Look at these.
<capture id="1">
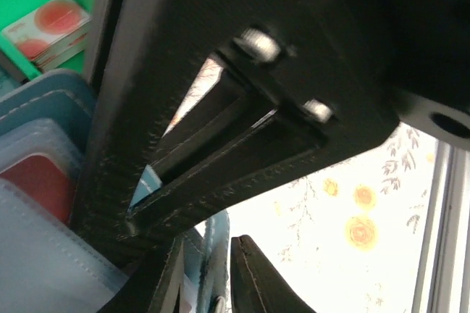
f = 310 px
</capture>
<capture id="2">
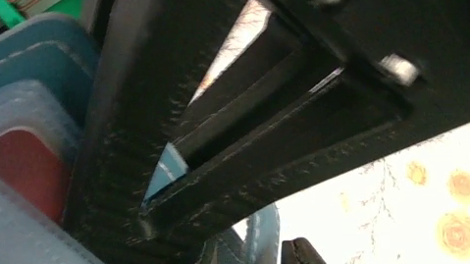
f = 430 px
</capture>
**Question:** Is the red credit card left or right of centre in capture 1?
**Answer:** left

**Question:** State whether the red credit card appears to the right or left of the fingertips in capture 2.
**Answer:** left

